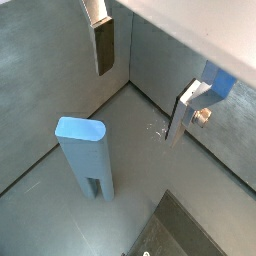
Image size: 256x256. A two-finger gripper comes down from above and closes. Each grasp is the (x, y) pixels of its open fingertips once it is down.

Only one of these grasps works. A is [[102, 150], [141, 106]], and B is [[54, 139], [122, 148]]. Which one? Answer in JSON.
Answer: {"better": "B", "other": "finger_hits_object"}

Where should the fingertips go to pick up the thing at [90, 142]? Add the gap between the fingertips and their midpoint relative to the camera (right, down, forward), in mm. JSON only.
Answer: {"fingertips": [[60, 177], [105, 123]], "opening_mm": 72, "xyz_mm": [-48, 17, 188]}

